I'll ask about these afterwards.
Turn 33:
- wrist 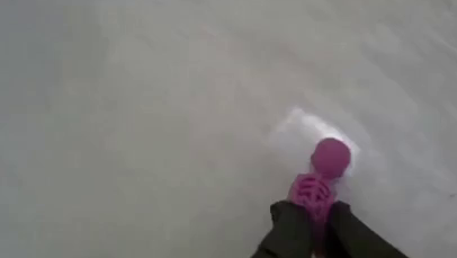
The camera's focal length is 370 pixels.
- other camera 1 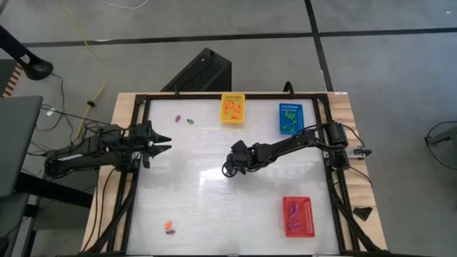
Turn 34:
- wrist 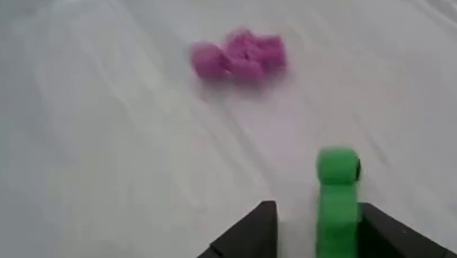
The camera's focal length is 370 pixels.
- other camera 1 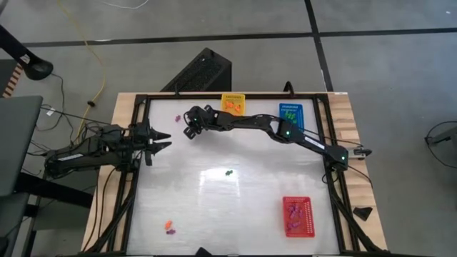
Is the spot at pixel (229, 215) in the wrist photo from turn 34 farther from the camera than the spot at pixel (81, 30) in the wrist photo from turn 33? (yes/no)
no
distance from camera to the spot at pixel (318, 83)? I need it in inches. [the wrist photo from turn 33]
4.7
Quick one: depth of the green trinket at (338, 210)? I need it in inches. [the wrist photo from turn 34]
4.1
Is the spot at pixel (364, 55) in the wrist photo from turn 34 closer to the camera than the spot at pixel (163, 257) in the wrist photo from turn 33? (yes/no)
no
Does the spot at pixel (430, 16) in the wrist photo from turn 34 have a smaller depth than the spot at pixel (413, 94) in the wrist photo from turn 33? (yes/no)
no
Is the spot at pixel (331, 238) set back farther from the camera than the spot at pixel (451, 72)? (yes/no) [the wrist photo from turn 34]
no
